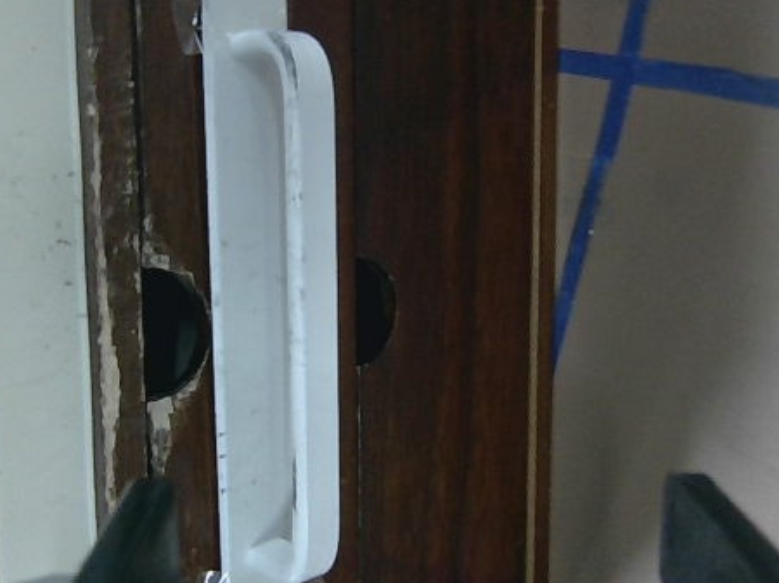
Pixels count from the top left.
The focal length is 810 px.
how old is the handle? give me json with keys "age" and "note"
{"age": null, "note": "can't tell the handle's age from a photo"}
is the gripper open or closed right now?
it's open, with its two fingertips far apart.
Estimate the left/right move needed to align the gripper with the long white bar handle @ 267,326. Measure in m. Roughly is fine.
Approximately 0.04 m left.
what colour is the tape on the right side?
blue
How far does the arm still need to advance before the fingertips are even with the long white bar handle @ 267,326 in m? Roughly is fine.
0.09 m along the approach axis.
